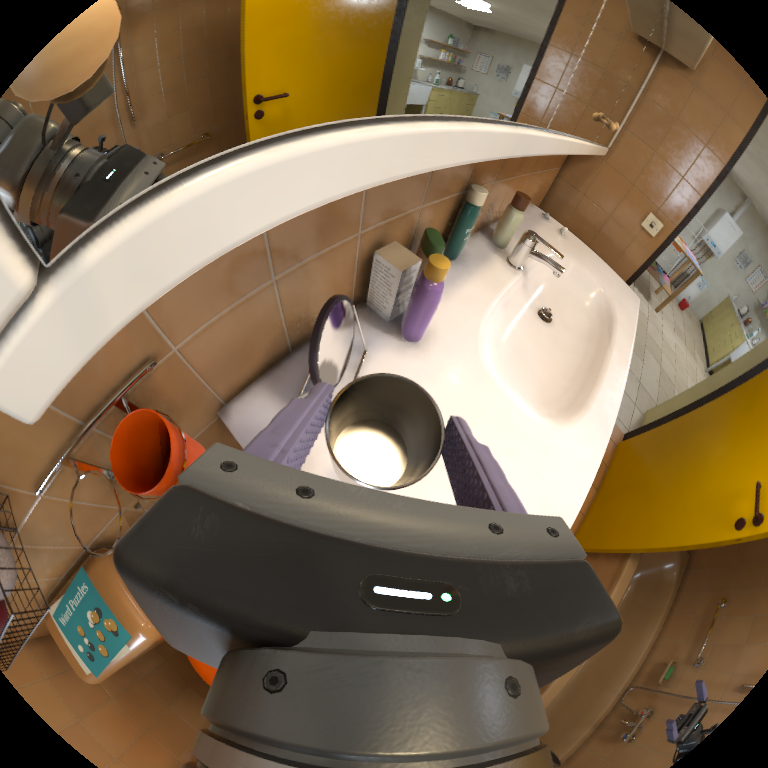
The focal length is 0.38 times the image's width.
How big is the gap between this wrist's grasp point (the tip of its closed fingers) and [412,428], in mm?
62

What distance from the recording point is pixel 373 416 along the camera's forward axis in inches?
10.63

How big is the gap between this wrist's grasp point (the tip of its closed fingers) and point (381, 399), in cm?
4.7

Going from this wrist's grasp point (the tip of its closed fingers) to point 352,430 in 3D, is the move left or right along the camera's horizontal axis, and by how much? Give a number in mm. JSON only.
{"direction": "left", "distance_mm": 33}

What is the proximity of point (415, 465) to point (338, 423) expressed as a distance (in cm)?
7.1

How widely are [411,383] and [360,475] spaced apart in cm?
11.2

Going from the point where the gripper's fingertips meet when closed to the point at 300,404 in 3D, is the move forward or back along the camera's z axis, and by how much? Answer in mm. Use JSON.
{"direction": "back", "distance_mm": 48}

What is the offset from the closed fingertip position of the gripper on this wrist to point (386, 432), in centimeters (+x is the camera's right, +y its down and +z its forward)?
(-0.1, 2.5, 9.0)

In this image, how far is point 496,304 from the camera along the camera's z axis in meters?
0.613

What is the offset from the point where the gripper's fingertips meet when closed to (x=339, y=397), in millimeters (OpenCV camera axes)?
(-31, -13, -2)

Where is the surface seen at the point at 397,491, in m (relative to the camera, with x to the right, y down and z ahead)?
(0.020, 0.161, 0.411)

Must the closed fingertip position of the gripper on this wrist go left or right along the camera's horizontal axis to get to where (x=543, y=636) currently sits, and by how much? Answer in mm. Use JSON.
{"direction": "right", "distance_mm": 27}

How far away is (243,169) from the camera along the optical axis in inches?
3.14

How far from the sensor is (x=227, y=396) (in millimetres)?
425

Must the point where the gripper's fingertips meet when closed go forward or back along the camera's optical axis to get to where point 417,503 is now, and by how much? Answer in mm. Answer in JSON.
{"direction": "back", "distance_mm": 113}

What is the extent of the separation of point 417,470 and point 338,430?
0.082m

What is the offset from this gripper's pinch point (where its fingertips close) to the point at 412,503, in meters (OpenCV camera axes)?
(0.005, 0.010, -0.114)

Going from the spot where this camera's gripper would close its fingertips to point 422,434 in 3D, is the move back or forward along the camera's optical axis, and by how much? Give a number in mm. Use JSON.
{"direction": "forward", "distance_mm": 37}

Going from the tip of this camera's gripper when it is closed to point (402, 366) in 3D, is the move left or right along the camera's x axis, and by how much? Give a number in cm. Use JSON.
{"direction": "right", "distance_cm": 2.9}

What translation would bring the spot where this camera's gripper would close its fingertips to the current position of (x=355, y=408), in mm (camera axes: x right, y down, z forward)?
(-26, -1, 51)
